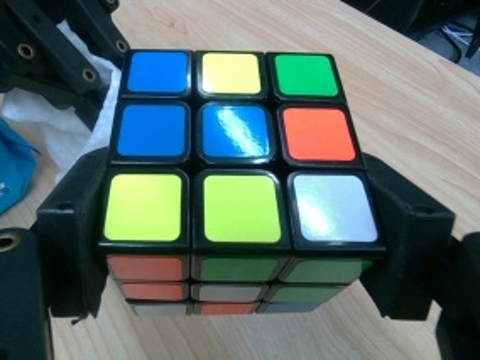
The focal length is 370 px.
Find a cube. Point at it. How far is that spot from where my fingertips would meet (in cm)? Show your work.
Where the fingertips would meet: pixel (217, 178), depth: about 11.2 cm
Cube: pixel (237, 158), depth: about 7.2 cm
Forward = object depth - fingertip depth = 7.2 - 11.2 = -4.0 cm
Right of the fingertips: about 0.1 cm
Down from the fingertips: about -0.6 cm
Distance = sqrt(forward^2 + right^2 + down^2) = sqrt((-4.0)^2 + 0.1^2 + (-0.6)^2) = 4.0 cm
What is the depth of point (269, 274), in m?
0.070
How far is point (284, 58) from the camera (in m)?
0.087
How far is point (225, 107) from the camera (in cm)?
8.0
